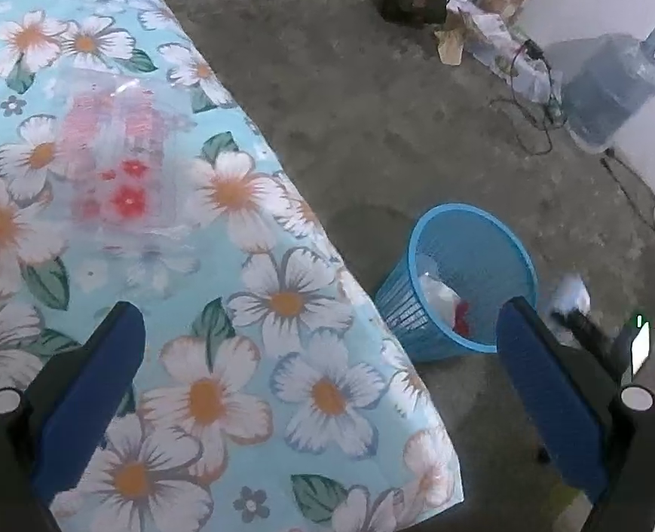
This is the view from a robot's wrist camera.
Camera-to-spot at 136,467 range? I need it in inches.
7.4
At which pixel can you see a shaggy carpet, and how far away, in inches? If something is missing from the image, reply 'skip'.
skip
